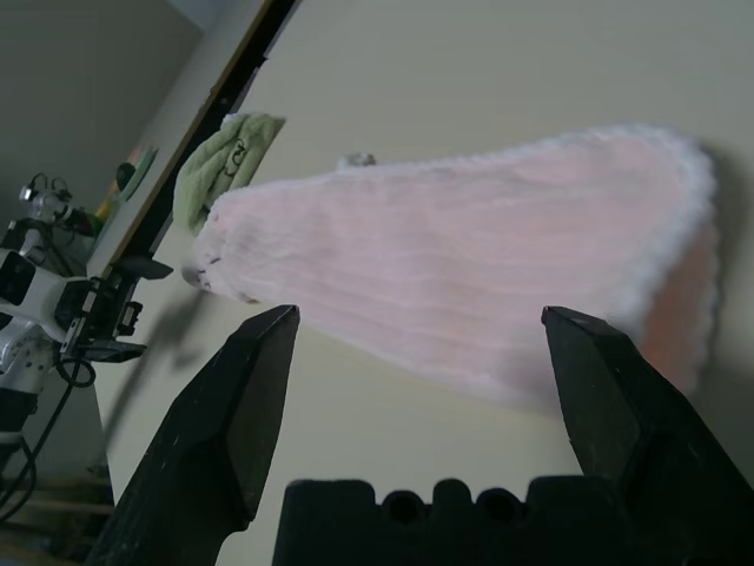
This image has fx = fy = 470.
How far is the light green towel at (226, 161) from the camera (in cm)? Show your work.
Real size ≈ 17.1 cm
Opposite edges: (173, 213), (274, 116)
Size in pixels = sqrt((274 - 173)^2 + (213 - 116)^2) = 140 px
Distance = focal length * real size / size in pixels = 470 * 17.1 / 140 = 57.4 cm
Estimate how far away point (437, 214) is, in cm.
25.1
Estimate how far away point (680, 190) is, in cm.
16.7
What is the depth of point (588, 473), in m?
0.094
